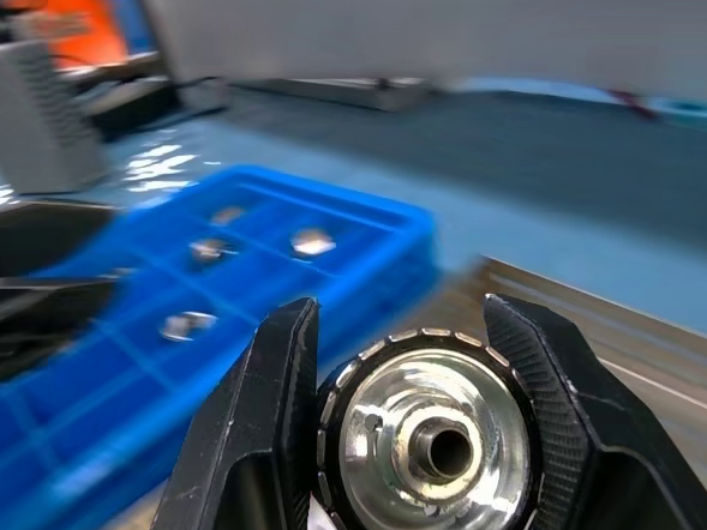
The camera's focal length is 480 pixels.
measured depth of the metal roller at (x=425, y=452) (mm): 69
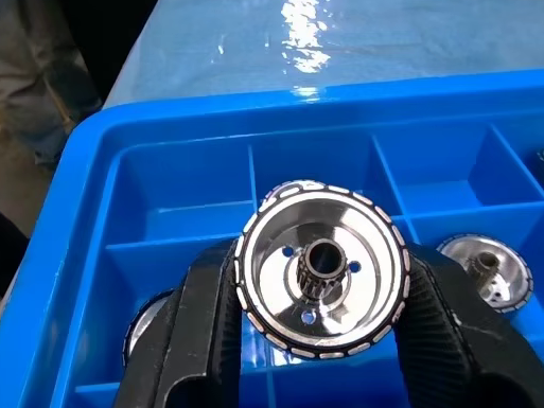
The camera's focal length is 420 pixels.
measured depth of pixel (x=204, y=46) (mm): 343
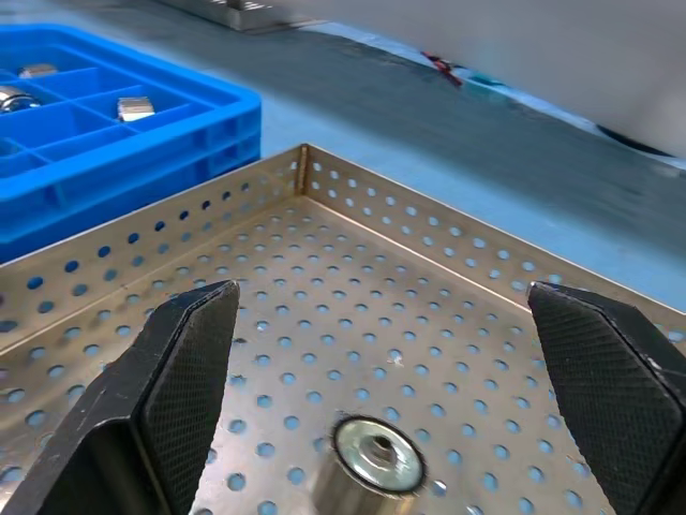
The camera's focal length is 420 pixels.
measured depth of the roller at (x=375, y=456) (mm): 136
